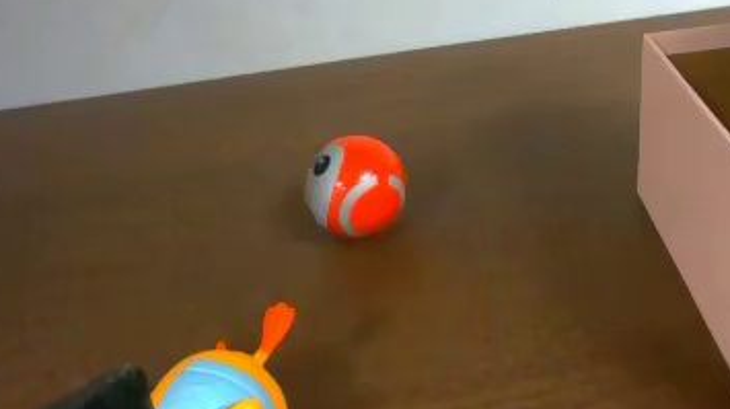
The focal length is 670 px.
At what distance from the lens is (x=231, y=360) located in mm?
284

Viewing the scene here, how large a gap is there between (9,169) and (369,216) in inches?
13.40

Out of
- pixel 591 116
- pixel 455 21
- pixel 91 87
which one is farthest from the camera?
pixel 91 87

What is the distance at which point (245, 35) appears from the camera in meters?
0.62

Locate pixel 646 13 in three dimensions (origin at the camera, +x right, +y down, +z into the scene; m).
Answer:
(0.266, -0.181, 0.590)

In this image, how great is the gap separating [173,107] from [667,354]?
0.47 meters

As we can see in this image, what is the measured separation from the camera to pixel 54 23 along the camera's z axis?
2.042 feet

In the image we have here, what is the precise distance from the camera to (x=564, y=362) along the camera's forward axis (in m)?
0.30

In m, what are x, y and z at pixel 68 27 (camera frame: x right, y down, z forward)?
(-0.254, -0.156, 0.624)

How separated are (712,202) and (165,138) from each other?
431mm

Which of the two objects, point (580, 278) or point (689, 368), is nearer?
point (689, 368)

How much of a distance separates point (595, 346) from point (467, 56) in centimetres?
34.8

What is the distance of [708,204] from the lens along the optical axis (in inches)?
10.92

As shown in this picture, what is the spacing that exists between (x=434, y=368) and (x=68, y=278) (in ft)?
0.80

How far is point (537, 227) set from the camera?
0.38m

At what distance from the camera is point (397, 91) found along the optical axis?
0.56 m

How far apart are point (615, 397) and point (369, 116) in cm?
31.4

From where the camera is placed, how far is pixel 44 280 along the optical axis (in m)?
0.45

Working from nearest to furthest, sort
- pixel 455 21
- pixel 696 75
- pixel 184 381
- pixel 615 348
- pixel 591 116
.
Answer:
pixel 184 381 < pixel 615 348 < pixel 696 75 < pixel 591 116 < pixel 455 21

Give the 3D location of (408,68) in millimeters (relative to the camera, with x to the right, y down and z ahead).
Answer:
(40, -121, 593)

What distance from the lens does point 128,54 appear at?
636mm

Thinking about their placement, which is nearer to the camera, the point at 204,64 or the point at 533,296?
the point at 533,296

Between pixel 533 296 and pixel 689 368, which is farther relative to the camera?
pixel 533 296
